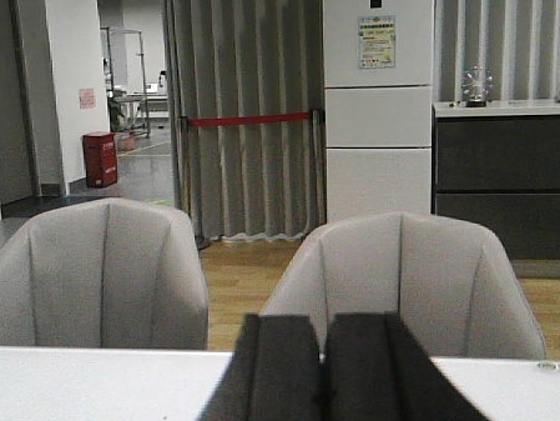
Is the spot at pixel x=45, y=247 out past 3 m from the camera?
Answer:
No
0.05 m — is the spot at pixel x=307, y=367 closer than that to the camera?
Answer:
No
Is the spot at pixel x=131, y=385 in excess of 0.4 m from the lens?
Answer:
Yes
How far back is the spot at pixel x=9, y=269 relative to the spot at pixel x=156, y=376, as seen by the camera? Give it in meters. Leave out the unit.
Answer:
0.347
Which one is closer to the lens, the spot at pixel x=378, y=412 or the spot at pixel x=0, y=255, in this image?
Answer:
spot at pixel x=378, y=412
